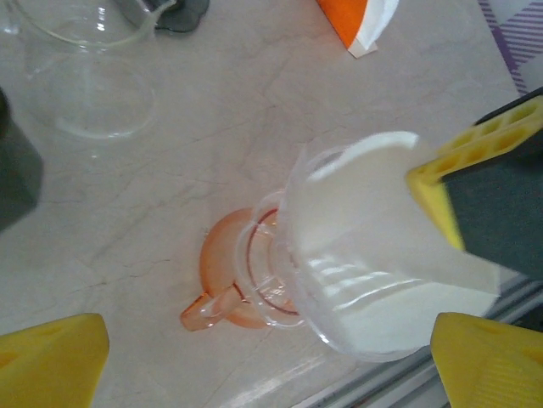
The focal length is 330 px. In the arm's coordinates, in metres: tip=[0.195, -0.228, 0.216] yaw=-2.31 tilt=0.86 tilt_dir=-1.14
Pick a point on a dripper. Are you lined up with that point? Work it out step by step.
Dripper: pixel (254, 280)
Where the gripper would land if lowered vertically: (166, 320)
Gap right in the image ≈ 0.040 m
Gap up in the image ≈ 0.024 m
Image right, in the arm's axes = (cos(yaw), sin(yaw)) = (cos(-2.31), sin(-2.31)) = (-0.674, -0.739)
Image up, in the arm's axes = (-sin(yaw), cos(yaw)) = (0.739, -0.674)
Move = gap right × image right + gap up × image up = 0.040 × (-0.674, -0.739) + 0.024 × (0.739, -0.674) = (-0.009, -0.046) m
New position = tip + move = (0.195, -0.228) + (-0.009, -0.046) = (0.186, -0.274) m
Distance to move = √((-0.009)² + (-0.046)²) = 0.047 m
Lined up (within 0.02 m)? 0.047 ≥ 0.02, so no
